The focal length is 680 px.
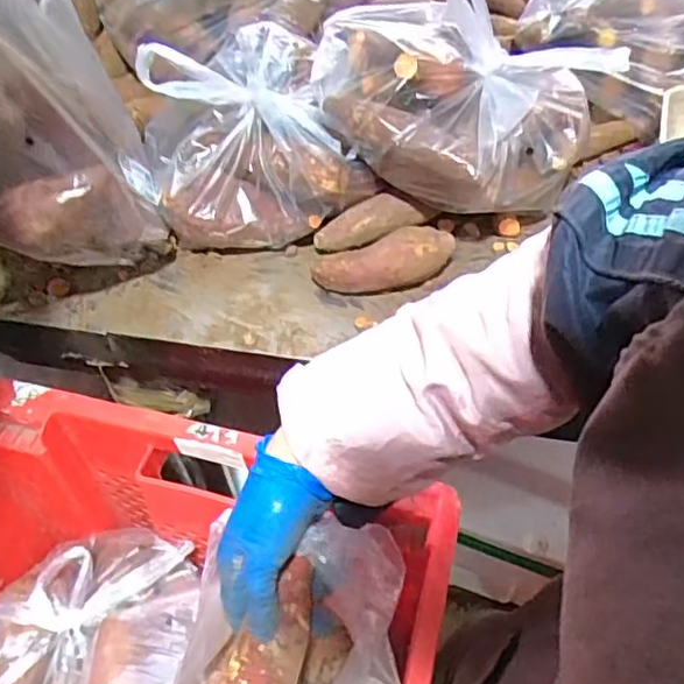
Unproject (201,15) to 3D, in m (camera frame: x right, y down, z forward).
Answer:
(-0.157, -0.364, 0.754)

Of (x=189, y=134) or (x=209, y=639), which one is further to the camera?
(x=189, y=134)

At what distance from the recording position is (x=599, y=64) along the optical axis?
0.58 metres

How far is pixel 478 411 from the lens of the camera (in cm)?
37.2

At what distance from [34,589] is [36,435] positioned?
0.13 meters

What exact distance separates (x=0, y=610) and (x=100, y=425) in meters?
0.17

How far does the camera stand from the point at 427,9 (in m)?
0.62

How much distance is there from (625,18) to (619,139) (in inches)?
5.11

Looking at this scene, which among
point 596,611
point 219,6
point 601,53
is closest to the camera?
point 596,611

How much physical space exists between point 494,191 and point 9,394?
452 mm

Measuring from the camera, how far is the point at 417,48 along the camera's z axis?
59.0 centimetres

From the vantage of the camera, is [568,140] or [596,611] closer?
[596,611]

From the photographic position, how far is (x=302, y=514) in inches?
16.04

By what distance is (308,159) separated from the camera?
0.62 m

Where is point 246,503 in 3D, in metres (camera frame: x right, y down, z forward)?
(-0.058, 0.098, 0.410)

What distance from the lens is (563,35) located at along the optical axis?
2.495 feet

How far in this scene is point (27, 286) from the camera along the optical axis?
653 millimetres

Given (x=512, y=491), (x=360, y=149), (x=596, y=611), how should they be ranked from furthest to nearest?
(x=512, y=491)
(x=360, y=149)
(x=596, y=611)

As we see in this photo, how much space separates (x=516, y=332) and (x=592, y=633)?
186 millimetres

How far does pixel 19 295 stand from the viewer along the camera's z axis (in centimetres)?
64.9

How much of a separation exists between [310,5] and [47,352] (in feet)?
1.51

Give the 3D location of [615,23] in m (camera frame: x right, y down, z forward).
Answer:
(0.305, -0.355, 0.751)

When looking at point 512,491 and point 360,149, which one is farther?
point 512,491
